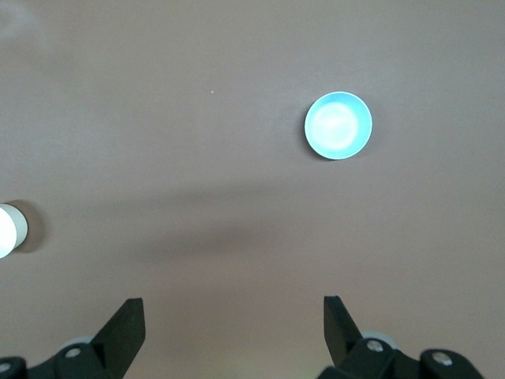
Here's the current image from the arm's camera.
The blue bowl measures 4.7 inches across.
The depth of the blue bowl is 22.8 inches.
